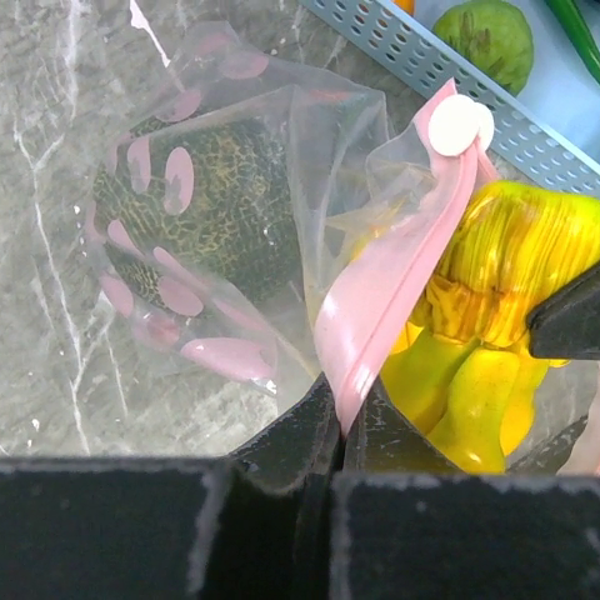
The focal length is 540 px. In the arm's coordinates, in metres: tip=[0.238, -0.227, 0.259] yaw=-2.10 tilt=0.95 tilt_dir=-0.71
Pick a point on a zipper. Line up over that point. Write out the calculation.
Zipper: pixel (385, 281)
Spot straight below the gripper: (284, 338)
Offset right in the image ≈ 0.000 m
Offset up in the image ≈ 0.021 m
Image right, in the arm's axes = (cos(yaw), sin(yaw)) = (cos(-2.10), sin(-2.10)) = (-0.505, -0.863)
Image up, in the arm's axes = (-sin(yaw), cos(yaw)) = (0.863, -0.505)
Move = offset right · image right + offset up · image up = 0.000 · (-0.505, -0.863) + 0.021 · (0.863, -0.505) = (0.018, -0.011) m
New position = tip + move = (0.238, -0.227) + (0.018, -0.011) = (0.256, -0.238) m
Distance to move = √(0.018² + (-0.011)²) = 0.021 m
Lined up already (within 0.02 m)? 0.021 ≥ 0.02, so no
